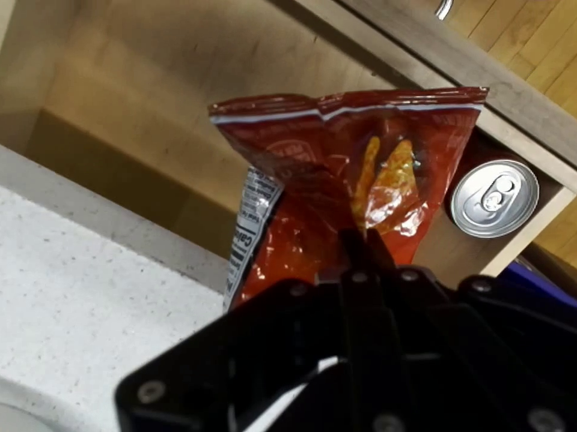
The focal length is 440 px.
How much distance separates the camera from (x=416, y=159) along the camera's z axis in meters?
0.165

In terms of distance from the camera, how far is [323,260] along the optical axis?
0.174 m

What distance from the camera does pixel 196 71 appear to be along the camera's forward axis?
0.344 m

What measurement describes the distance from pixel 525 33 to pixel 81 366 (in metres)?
1.081

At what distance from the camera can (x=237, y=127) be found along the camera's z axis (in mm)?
160

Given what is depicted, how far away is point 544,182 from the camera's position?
299mm

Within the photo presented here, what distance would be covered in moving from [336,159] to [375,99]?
2.6 cm

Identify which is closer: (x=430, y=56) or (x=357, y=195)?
(x=357, y=195)

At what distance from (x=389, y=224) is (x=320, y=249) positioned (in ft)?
0.094

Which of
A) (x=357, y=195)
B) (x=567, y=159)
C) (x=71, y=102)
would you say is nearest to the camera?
(x=357, y=195)

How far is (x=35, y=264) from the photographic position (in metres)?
0.241

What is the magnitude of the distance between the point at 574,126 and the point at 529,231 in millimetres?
79

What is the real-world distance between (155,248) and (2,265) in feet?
0.274

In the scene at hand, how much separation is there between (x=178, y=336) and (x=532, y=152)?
0.247m

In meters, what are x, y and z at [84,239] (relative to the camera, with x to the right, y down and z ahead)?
(-0.110, 0.013, 0.234)

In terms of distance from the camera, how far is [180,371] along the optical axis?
0.091 m

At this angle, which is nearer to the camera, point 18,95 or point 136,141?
point 18,95

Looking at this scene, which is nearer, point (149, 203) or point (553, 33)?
point (149, 203)

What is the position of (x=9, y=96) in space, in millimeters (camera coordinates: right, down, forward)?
(-189, -81, 293)

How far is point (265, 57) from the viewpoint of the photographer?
33.9 cm

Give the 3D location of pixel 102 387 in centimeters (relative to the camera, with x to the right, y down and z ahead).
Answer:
(-12.0, 11.1, 28.2)

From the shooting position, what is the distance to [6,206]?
0.225 meters

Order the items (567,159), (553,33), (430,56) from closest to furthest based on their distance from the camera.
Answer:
(430,56), (567,159), (553,33)
